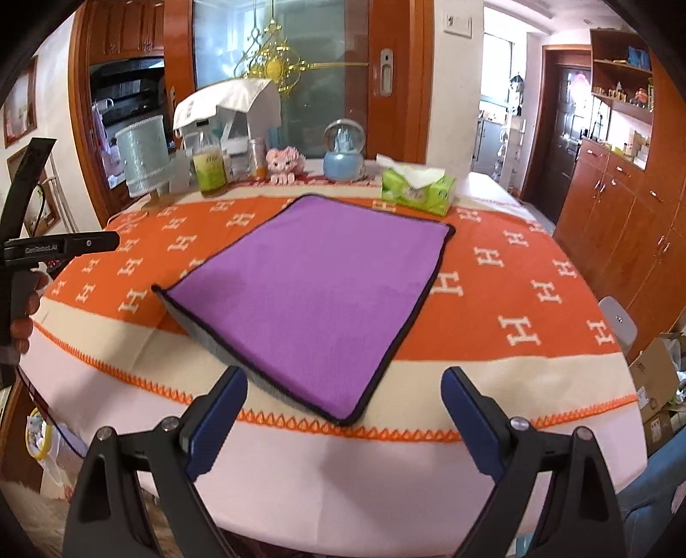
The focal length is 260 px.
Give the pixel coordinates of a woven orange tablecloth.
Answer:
(515, 301)

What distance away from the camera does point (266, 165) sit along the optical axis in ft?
2.032

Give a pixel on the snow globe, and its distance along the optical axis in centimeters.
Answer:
(344, 150), 54.3 centimeters

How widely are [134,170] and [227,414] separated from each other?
0.664m

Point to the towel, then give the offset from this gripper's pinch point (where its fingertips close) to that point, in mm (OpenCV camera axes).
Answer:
(313, 292), offset (-36, -40, 173)

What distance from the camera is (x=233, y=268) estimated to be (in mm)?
339

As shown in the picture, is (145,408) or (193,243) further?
(193,243)

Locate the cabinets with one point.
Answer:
[622, 215]

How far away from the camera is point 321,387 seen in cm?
21.6

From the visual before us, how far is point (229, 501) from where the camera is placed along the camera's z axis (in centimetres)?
14.1

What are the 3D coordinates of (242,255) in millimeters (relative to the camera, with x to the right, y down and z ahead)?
(-148, -58, 358)

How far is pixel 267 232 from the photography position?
1.317 feet

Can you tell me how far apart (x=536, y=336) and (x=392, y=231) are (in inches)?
10.17

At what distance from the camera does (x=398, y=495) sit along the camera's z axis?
0.149 metres

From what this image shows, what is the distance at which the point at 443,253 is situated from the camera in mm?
357

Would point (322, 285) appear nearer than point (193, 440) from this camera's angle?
No

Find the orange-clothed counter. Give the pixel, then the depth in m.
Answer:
(536, 301), 0.291 m

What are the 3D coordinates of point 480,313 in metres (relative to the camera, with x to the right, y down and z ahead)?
(0.161, 0.021, 0.280)

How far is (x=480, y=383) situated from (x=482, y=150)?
133.88 inches

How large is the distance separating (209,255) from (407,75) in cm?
73.3

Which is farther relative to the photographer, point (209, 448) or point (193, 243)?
point (193, 243)

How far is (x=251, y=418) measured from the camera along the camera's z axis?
0.195 m
